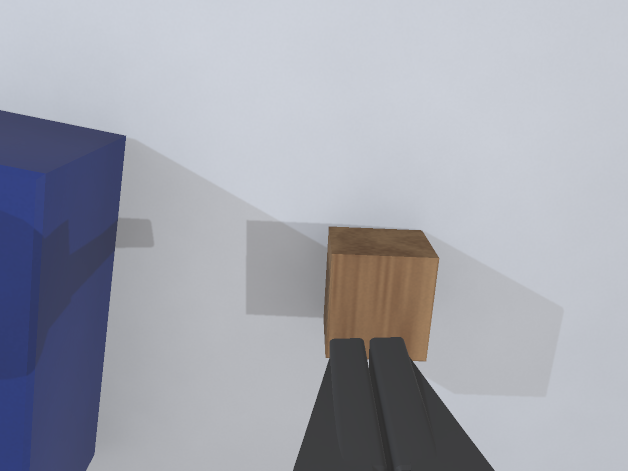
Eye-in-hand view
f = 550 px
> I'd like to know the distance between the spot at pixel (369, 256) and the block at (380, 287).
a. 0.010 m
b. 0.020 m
a. 0.010 m
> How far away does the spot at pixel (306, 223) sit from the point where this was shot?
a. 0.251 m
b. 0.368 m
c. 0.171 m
c. 0.171 m
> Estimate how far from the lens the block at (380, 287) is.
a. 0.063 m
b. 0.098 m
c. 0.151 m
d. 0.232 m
c. 0.151 m
